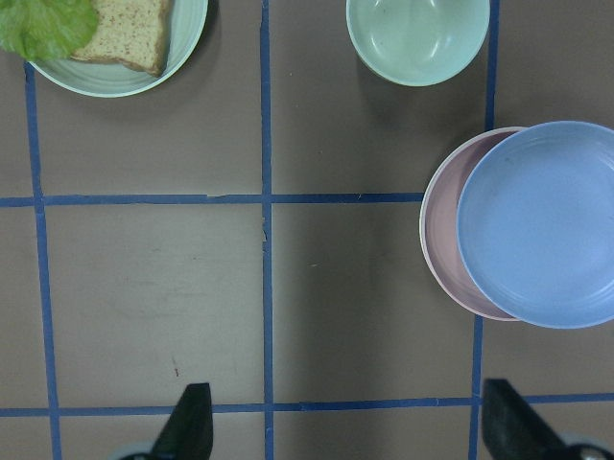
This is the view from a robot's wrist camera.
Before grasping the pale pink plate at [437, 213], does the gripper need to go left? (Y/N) N.
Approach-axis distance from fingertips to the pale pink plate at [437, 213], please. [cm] The pale pink plate at [437, 213] is 32.7 cm ahead.
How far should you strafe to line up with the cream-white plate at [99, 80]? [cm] Roughly 22.6 cm left for the cream-white plate at [99, 80].
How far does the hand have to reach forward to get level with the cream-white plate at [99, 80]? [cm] 31.0 cm along the approach axis.
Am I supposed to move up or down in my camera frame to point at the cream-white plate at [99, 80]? Camera frame says up.
